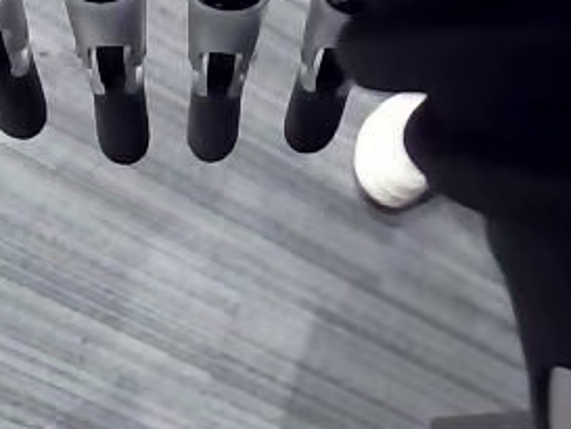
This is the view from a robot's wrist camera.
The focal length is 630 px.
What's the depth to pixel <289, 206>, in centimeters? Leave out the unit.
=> 76.3
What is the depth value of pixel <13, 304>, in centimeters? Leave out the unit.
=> 60.3
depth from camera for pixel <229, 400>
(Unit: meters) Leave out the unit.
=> 0.667
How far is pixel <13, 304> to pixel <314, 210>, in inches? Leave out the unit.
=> 14.2
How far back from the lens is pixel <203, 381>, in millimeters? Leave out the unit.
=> 661
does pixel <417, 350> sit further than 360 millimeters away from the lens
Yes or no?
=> yes
